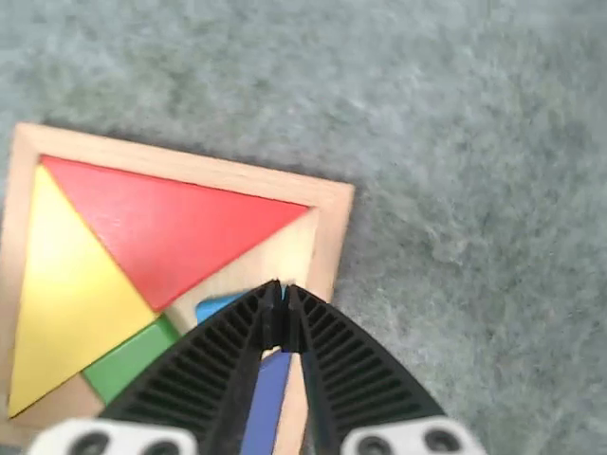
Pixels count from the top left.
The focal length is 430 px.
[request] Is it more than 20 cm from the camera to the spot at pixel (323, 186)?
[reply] No
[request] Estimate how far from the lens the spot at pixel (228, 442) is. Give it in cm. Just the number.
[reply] 8.5
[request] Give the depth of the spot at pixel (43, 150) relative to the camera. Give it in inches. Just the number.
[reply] 5.8
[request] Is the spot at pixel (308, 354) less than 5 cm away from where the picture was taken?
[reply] No
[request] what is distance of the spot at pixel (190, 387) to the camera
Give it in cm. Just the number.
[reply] 8.7
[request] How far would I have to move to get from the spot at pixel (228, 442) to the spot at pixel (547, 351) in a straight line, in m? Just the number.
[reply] 0.141
